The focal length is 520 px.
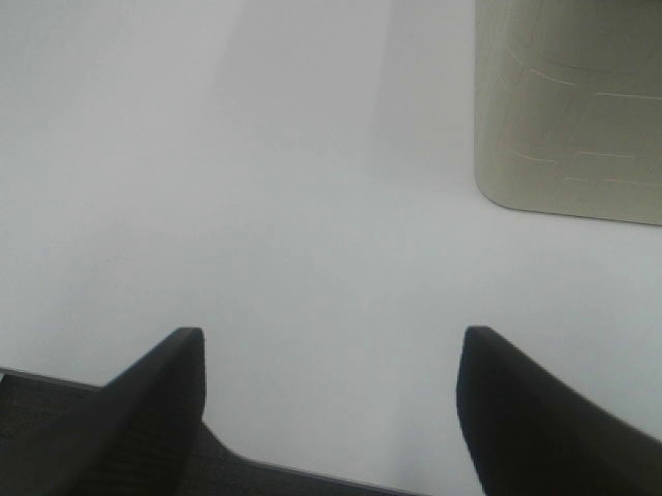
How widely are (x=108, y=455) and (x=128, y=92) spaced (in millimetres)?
450

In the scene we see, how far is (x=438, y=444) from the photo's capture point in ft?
1.005

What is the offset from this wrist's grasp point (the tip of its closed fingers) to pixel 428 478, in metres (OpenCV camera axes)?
(0.055, 0.110, 0.176)

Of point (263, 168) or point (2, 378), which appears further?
point (263, 168)

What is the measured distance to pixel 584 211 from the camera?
38.2 centimetres

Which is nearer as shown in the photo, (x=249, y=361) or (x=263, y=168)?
(x=249, y=361)

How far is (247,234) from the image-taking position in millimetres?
385

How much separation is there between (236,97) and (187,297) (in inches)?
7.68

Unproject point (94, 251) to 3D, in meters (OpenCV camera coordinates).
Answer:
(-0.171, 0.015, 0.378)

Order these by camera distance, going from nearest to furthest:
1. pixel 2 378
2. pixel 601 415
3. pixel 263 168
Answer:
1. pixel 601 415
2. pixel 2 378
3. pixel 263 168

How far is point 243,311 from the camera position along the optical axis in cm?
35.2

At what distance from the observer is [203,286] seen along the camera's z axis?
36.2cm

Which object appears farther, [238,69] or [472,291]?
[238,69]

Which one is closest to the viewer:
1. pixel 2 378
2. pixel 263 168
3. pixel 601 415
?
pixel 601 415

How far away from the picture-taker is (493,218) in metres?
0.392

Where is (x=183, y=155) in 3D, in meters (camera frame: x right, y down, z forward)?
(-0.121, -0.062, 0.426)

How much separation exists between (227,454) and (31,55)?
16.34 inches

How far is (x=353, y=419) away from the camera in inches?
12.39

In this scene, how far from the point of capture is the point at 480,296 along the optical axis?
35.7 centimetres

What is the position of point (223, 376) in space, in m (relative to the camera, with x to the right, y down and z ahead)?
(-0.068, 0.093, 0.329)

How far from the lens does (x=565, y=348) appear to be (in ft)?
1.105

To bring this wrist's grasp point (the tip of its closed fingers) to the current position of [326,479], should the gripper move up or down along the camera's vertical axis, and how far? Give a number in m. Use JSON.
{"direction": "down", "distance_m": 0.111}

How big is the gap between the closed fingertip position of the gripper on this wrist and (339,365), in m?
0.219

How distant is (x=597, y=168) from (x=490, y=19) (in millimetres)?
140

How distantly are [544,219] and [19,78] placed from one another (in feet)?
1.546

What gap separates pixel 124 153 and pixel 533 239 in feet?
1.079

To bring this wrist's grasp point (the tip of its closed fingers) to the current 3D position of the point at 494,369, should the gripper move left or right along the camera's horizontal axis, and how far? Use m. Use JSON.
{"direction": "right", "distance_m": 0.031}
